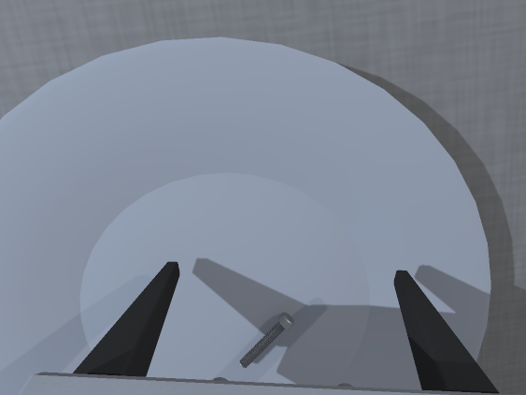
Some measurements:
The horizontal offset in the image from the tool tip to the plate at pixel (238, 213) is 22 millimetres to the left.
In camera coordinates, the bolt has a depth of 176 millimetres.
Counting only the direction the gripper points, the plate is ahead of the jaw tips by 18 millimetres.
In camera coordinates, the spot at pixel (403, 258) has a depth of 170 millimetres.
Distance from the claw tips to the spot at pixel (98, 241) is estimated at 85 millimetres.
